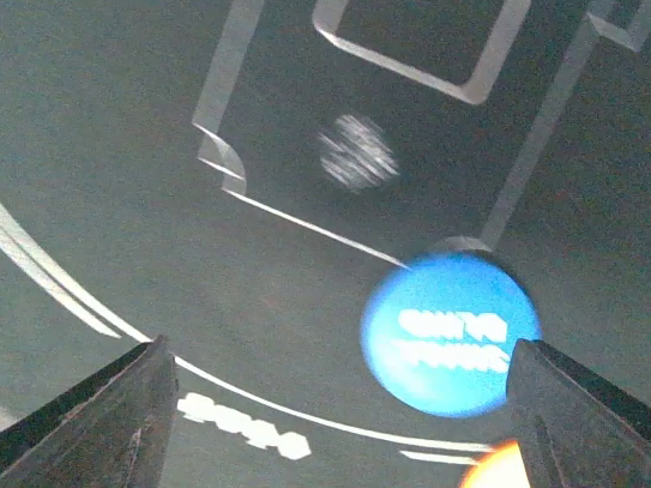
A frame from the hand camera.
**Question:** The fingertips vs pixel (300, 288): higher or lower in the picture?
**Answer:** lower

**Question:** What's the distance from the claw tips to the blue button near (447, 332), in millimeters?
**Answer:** 48 mm

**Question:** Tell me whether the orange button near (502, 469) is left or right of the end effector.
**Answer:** right

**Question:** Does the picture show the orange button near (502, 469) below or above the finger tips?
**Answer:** below

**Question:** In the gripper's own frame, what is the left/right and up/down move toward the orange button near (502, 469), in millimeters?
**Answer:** right by 50 mm / down by 64 mm

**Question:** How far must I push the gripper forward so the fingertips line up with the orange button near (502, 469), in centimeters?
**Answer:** 2.1 cm

